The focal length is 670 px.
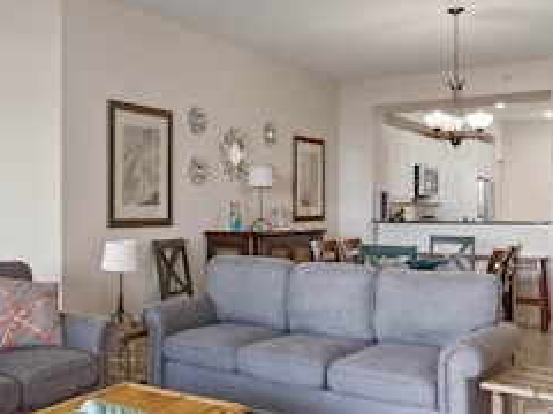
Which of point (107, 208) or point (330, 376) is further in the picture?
point (107, 208)

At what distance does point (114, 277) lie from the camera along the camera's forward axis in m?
4.71

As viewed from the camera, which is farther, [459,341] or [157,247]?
[157,247]

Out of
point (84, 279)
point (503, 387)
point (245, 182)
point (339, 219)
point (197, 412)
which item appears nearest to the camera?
point (197, 412)

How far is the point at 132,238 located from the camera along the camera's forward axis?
4.88m

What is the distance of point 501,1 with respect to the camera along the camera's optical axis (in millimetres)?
4955

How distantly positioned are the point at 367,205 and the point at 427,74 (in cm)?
157

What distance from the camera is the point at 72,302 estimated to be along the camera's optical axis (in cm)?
437

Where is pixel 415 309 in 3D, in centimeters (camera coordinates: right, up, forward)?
(71, -55, 383)

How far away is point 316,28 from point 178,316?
2755 millimetres

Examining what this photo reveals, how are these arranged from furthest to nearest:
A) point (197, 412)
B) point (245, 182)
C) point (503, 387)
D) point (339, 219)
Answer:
point (339, 219)
point (245, 182)
point (503, 387)
point (197, 412)

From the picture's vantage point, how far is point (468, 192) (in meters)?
10.6

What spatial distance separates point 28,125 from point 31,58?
0.44m

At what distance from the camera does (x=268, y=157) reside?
6652mm

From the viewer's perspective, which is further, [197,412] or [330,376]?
[330,376]

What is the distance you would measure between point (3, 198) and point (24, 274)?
69 centimetres

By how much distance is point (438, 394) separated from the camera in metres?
3.28

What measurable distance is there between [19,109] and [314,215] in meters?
4.00

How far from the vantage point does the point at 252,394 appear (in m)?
3.69

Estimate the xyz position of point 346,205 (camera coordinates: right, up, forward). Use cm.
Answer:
(75, 2, 807)

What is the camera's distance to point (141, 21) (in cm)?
491

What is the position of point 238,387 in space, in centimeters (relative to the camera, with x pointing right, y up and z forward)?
(-23, -99, 373)

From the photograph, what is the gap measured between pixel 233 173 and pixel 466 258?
2.38 meters
